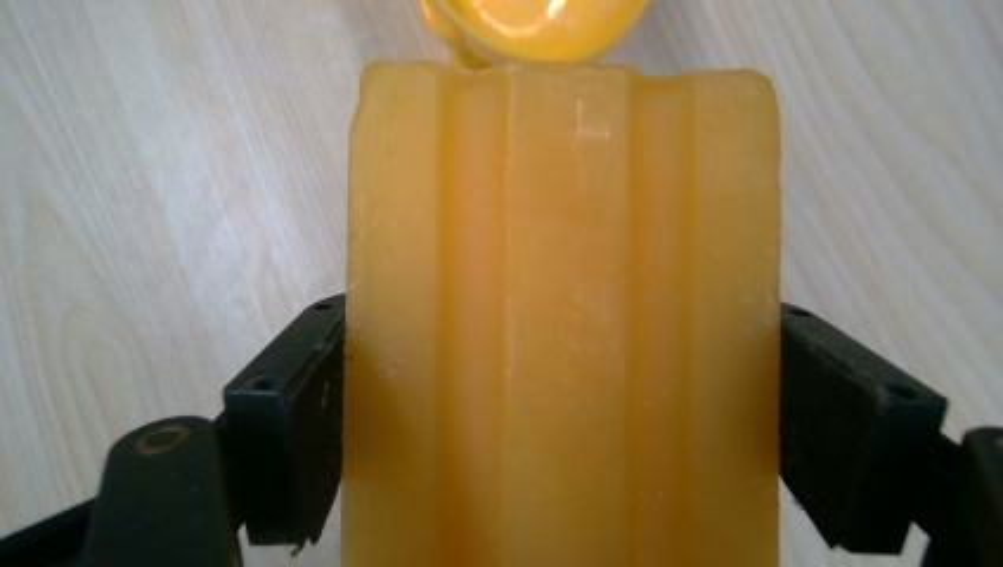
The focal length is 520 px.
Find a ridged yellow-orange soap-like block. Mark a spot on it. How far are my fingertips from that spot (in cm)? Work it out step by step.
Where the fingertips would meet: pixel (541, 313), depth ≈ 11.2 cm
Ridged yellow-orange soap-like block: pixel (561, 348), depth ≈ 7.7 cm
Forward = object depth - fingertip depth = 7.7 - 11.2 = -3.5 cm
Right of the fingertips ≈ 0.0 cm
Down from the fingertips ≈ 0.3 cm
Distance = √(forward² + right² + down²) = √((-3.5)² + 0.0² + 0.3²) = 3.5 cm
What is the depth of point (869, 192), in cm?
18.5
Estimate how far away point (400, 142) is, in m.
0.08
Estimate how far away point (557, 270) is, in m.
0.08
